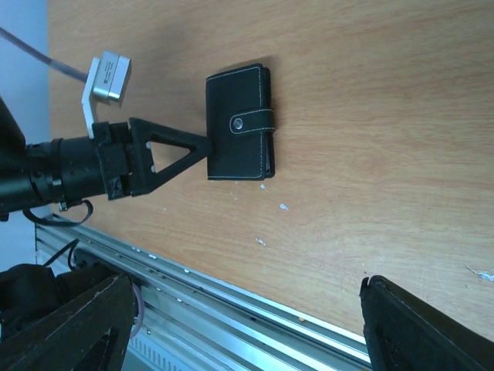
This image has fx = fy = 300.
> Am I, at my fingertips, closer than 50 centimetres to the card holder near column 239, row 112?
Yes.
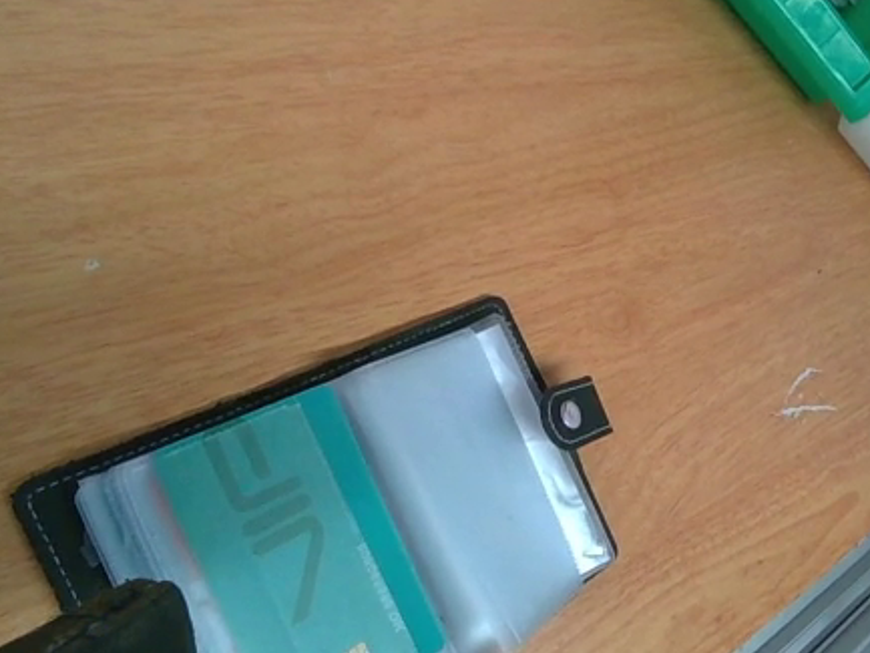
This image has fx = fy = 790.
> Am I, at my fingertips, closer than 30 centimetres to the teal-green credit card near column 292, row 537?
Yes.
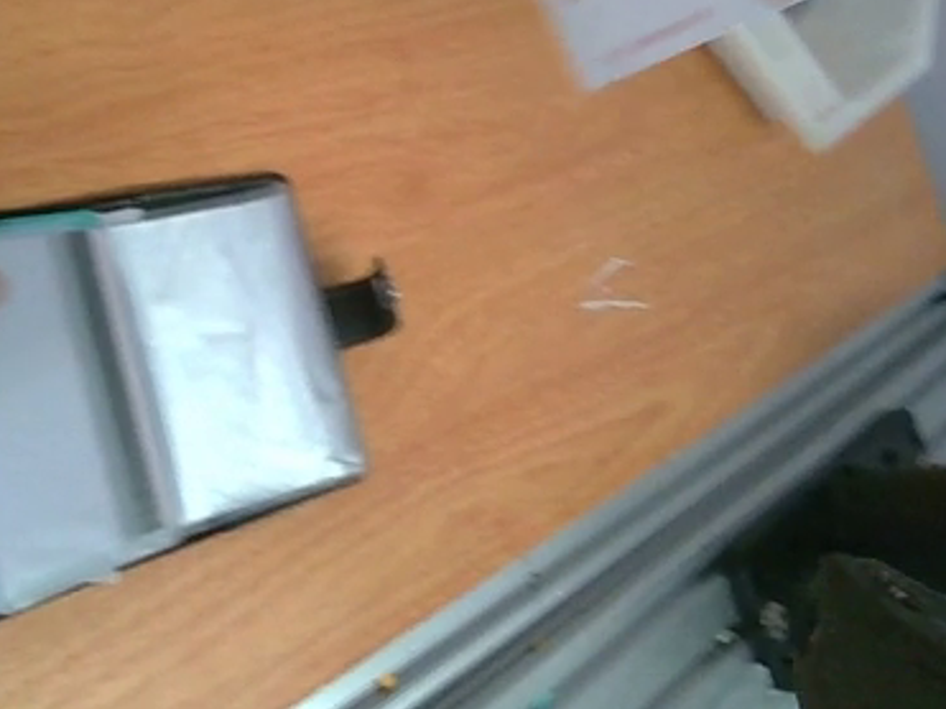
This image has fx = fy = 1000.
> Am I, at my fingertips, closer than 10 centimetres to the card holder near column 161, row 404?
No.
